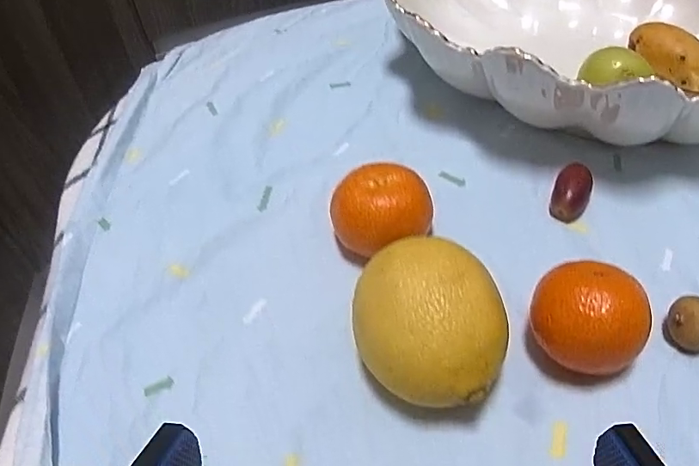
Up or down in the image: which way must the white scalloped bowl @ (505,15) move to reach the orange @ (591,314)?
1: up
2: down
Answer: 2: down
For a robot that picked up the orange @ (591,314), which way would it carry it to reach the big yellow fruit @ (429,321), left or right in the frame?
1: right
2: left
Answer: 2: left
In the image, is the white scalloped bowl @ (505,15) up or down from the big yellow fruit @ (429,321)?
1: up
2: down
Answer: 1: up
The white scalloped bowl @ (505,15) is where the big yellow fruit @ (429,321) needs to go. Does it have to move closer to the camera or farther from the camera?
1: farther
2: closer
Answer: 1: farther
